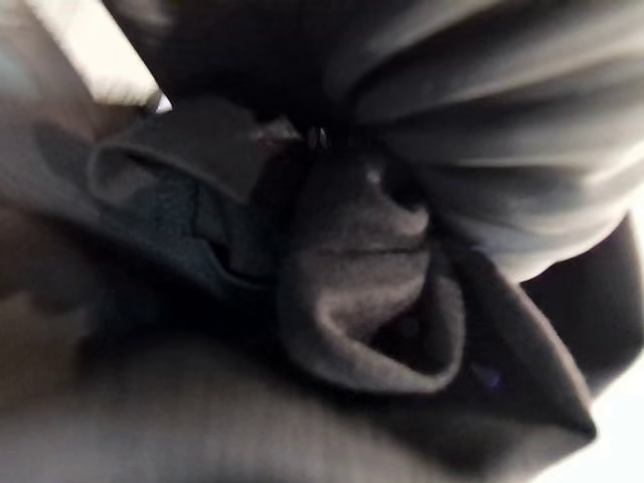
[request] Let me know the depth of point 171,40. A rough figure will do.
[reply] Close to 7 cm.
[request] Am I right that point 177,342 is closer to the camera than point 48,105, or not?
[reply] yep
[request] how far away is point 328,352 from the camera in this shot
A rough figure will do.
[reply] Depth: 5 cm.
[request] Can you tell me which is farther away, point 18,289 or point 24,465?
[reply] My answer is point 18,289.
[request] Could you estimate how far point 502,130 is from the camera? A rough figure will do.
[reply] It's about 5 cm away.
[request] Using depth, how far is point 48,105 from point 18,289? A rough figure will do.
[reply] Somewhere around 7 cm.
